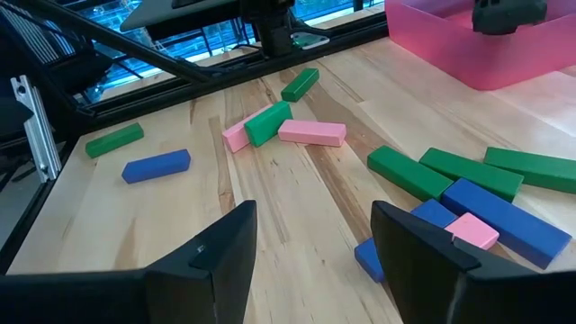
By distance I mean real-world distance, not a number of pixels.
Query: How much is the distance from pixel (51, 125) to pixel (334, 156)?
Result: ~0.431 m
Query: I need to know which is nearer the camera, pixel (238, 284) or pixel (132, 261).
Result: Going with pixel (238, 284).
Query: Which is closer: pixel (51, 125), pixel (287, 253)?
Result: The closer one is pixel (287, 253).
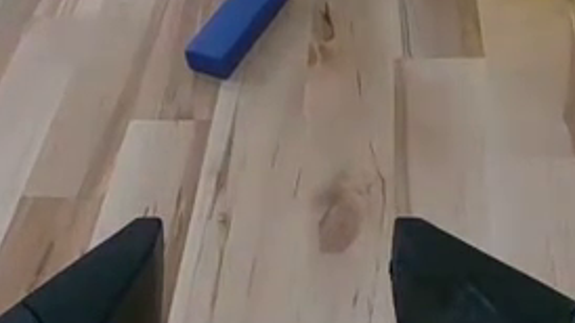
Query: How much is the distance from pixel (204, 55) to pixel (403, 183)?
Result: ~0.123 m
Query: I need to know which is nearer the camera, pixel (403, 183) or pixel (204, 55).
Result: Going with pixel (403, 183).
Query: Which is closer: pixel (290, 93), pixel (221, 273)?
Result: The closer one is pixel (221, 273).
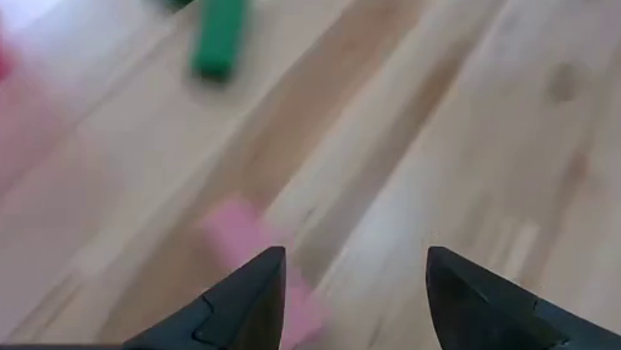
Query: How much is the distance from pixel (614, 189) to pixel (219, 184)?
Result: ~0.244 m
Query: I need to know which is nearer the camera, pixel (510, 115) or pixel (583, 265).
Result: Going with pixel (583, 265).
